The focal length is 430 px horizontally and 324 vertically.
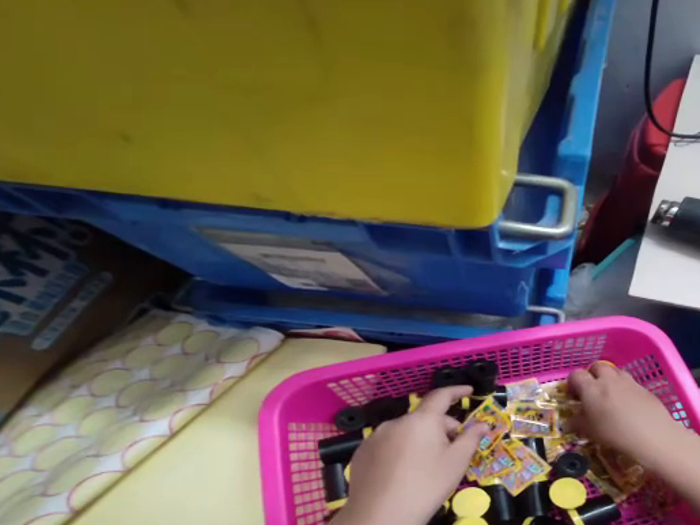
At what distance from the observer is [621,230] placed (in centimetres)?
68.7

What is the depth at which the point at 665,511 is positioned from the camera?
0.261 metres

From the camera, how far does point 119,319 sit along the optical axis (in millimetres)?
727

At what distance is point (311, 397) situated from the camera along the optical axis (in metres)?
0.380

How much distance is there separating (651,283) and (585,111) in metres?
0.251

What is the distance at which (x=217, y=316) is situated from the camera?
573 mm

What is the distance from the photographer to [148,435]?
0.450m

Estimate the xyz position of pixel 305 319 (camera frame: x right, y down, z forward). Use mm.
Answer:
(-48, 85, 530)

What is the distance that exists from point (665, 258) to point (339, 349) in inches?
15.34

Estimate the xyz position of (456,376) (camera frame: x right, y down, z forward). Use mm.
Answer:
(82, 126, 355)

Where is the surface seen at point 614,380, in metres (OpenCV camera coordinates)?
(0.217, 0.129, 0.310)

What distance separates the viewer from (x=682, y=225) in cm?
39.5

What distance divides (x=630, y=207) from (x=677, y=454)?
22.07 inches

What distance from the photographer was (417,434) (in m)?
0.258

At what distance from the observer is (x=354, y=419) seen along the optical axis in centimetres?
39.4
